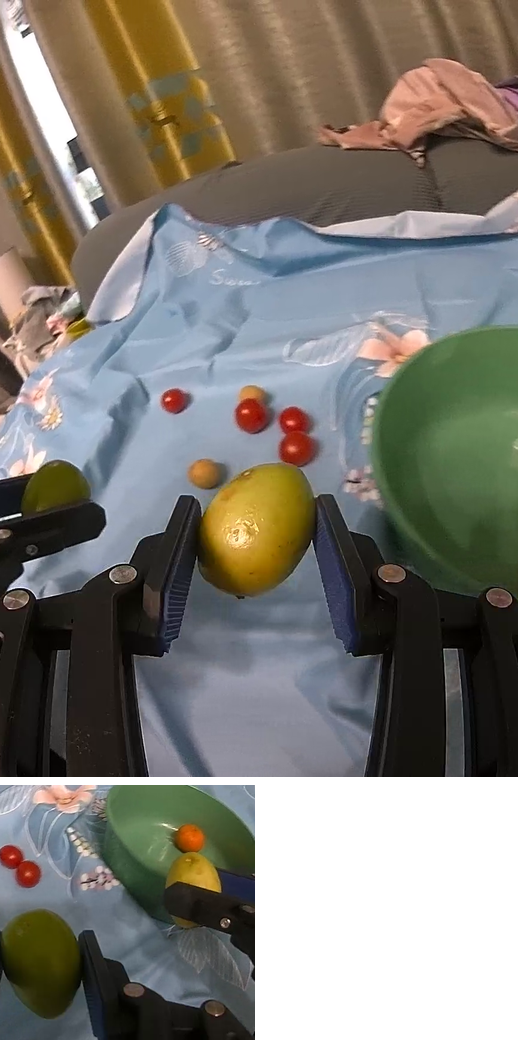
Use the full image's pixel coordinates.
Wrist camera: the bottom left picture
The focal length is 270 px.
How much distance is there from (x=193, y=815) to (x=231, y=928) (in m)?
0.297

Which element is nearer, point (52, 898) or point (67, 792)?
point (52, 898)

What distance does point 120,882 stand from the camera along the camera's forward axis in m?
0.279

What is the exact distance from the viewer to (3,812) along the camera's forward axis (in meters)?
0.310

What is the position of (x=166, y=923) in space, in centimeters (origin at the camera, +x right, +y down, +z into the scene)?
(4.4, 1.3, 30.4)

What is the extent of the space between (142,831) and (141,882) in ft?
0.457

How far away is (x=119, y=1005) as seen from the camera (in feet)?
0.270

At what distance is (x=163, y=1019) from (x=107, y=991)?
21 mm

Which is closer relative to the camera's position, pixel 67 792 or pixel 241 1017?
pixel 241 1017

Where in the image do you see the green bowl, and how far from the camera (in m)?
[126,801], 0.334 m

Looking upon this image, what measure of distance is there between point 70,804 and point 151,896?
0.173 m

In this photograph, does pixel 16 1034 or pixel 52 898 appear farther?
pixel 52 898

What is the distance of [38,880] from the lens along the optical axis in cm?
27.9

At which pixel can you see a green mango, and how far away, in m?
[41, 966], 0.094 m

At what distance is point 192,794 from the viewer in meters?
0.362

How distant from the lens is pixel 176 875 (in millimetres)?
158

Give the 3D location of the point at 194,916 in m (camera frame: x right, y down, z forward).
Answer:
(0.036, 0.003, 0.142)

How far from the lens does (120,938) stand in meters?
0.261

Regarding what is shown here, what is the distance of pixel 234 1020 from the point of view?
0.248 ft
